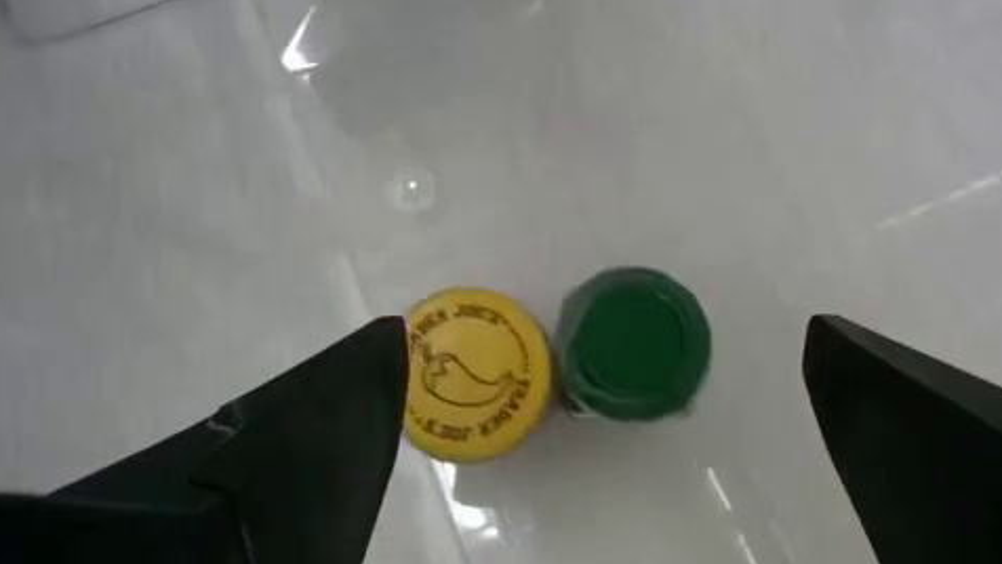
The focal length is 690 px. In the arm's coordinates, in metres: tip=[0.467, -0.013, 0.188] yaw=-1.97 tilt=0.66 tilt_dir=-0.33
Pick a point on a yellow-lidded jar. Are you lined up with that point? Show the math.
Yellow-lidded jar: pixel (474, 373)
Going straight down, the gripper lands at: (613, 394)
Offset right in the image ≈ -0.038 m
Offset up in the image ≈ 0.006 m
Image right, in the arm's axes = (cos(yaw), sin(yaw)) = (cos(-1.97), sin(-1.97)) = (-0.389, -0.921)
Image up, in the arm's axes = (-sin(yaw), cos(yaw)) = (0.921, -0.389)
Move = offset right × image right + offset up × image up = -0.038 × (-0.389, -0.921) + 0.006 × (0.921, -0.389) = (0.020, 0.033) m
Goal = tip + move = (0.467, -0.013) + (0.020, 0.033) = (0.487, 0.020) m
Distance to move = √(0.020² + 0.033²) = 0.039 m
Lined up (within 0.02 m)? 0.039 ≥ 0.02, so no
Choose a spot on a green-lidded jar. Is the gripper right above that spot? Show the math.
Green-lidded jar: pixel (634, 346)
Going straight down, the gripper lands at: (613, 394)
Offset right in the image ≈ 0.006 m
Offset up in the image ≈ 0.013 m
Image right, in the arm's axes = (cos(yaw), sin(yaw)) = (cos(-1.97), sin(-1.97)) = (-0.389, -0.921)
Image up, in the arm's axes = (-sin(yaw), cos(yaw)) = (0.921, -0.389)
Move = offset right × image right + offset up × image up = 0.006 × (-0.389, -0.921) + 0.013 × (0.921, -0.389) = (0.010, -0.011) m
Goal = tip + move = (0.467, -0.013) + (0.010, -0.011) = (0.477, -0.024) m
Distance to move = √(0.010² + (-0.011)²) = 0.015 m
Lined up (within 0.02 m)? 0.015 < 0.02, so yes
